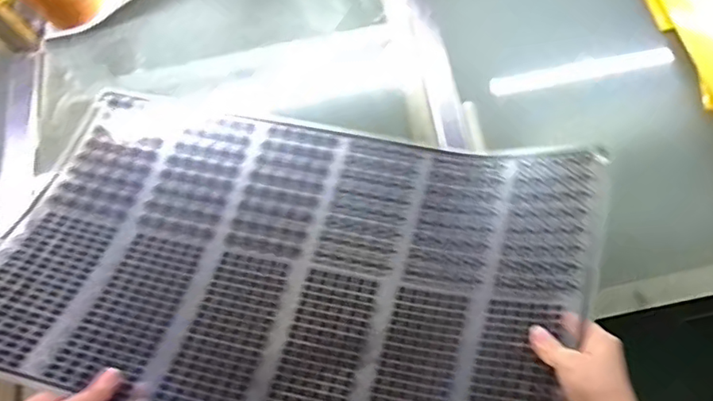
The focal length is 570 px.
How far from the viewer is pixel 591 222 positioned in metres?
0.532

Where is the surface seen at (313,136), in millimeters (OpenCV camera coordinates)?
(-47, -74, 706)

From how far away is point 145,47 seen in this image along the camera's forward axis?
0.842 m

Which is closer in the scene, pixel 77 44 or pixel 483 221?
pixel 483 221

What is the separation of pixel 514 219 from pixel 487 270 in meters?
0.063

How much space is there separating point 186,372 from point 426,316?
0.804 feet

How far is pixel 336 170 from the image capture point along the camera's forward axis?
26.69 inches

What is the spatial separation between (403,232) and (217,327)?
21.8 centimetres

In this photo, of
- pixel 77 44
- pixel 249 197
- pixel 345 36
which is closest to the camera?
pixel 249 197

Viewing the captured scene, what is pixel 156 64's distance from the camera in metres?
0.822

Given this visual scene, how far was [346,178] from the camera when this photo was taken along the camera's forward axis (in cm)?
67.1

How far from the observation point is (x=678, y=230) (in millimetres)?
578

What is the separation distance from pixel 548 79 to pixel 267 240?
0.615 metres

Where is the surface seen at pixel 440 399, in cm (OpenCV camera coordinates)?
(8.1, 19.3, 52.7)

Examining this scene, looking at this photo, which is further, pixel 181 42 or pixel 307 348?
pixel 181 42

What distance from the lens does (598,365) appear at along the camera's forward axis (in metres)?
0.432

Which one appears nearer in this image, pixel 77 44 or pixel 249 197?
pixel 249 197

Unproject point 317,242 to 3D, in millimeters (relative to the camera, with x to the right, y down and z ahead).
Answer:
(-39, 48, 642)

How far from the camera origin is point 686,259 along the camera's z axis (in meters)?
0.556

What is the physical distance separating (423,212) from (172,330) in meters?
0.289

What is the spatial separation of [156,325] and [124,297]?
48mm

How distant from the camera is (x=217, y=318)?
0.621 metres

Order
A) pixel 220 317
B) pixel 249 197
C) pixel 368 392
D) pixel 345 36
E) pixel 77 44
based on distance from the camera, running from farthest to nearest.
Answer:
pixel 77 44, pixel 345 36, pixel 249 197, pixel 220 317, pixel 368 392
